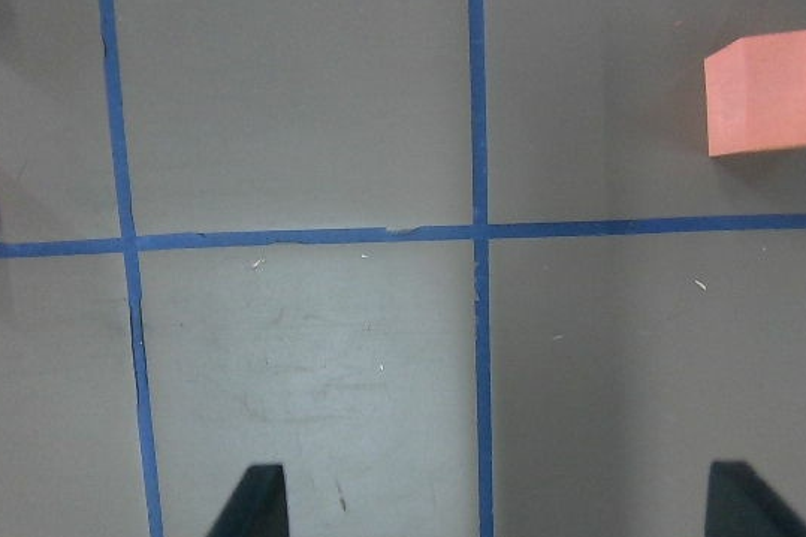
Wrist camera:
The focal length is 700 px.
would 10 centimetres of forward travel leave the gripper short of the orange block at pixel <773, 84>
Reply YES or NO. YES
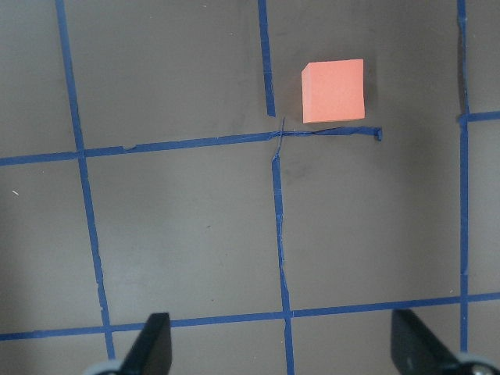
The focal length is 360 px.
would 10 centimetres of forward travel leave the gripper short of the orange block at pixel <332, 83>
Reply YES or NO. YES
